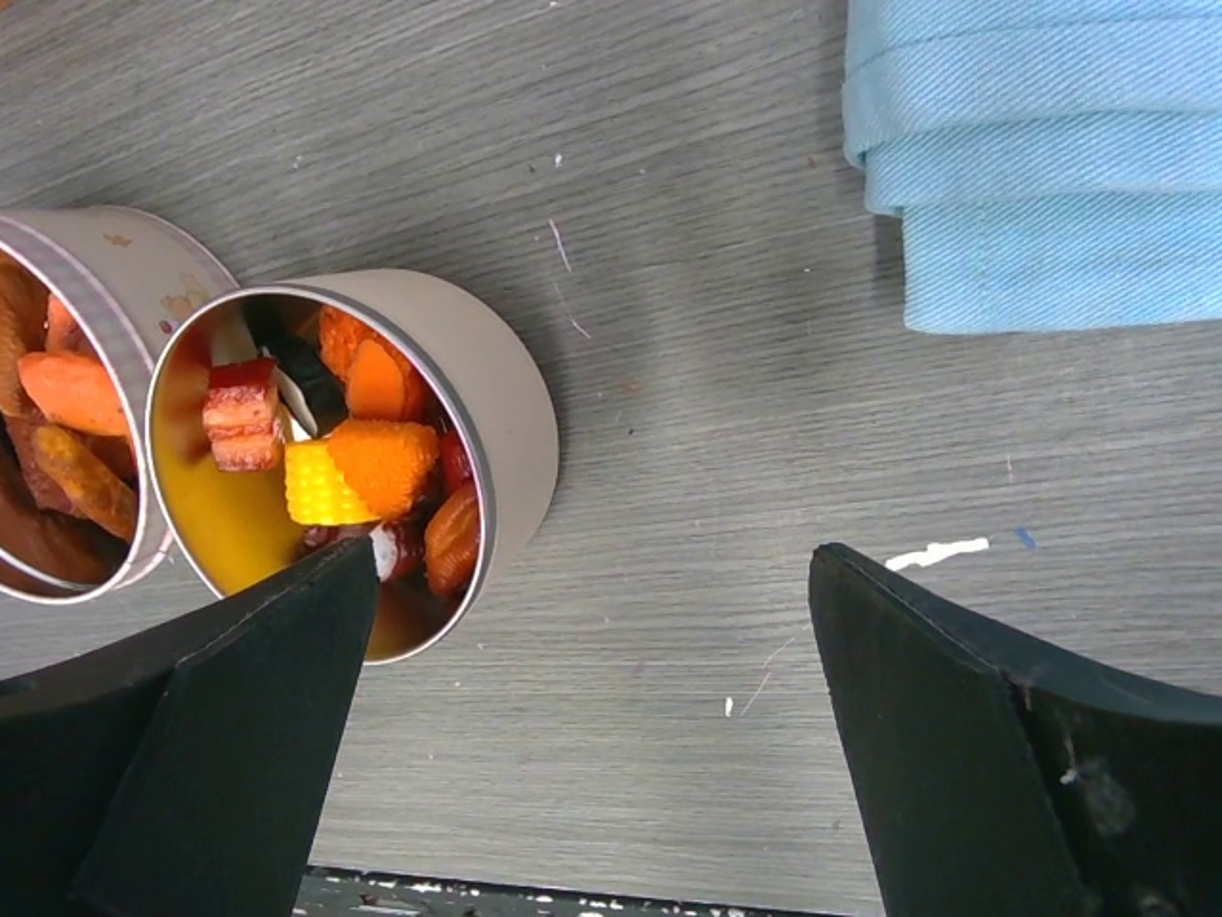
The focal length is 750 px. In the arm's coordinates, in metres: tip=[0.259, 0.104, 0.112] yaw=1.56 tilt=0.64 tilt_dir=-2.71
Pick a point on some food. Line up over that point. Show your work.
Food: pixel (451, 535)
Where the gripper would land: (690, 434)
Error right in the picture ≈ -0.063 m
Error up in the picture ≈ -0.026 m
Picture right, in the arm's axes = (cos(yaw), sin(yaw)) = (cos(1.56), sin(1.56)) = (0.011, 1.000)
Picture up, in the arm's axes = (-sin(yaw), cos(yaw)) = (-1.000, 0.011)
Move = error right × picture right + error up × picture up = -0.063 × (0.011, 1.000) + (-0.026) × (-1.000, 0.011) = (0.025, -0.063) m
New position = tip + move = (0.259, 0.104) + (0.025, -0.063) = (0.284, 0.041) m
Distance to move = √(0.025² + (-0.063)²) = 0.068 m
Lined up before the move (within 0.02 m)? 0.068 ≥ 0.02, so no
